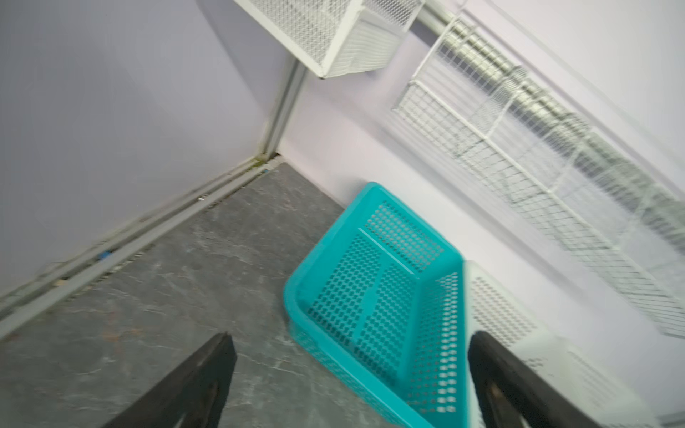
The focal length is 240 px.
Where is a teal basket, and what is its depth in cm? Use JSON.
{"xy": [374, 290], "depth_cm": 46.6}
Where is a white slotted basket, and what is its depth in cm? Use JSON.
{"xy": [343, 36], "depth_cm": 19.2}
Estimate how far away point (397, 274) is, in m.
0.531
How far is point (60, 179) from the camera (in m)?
0.222
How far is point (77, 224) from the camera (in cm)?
26.1
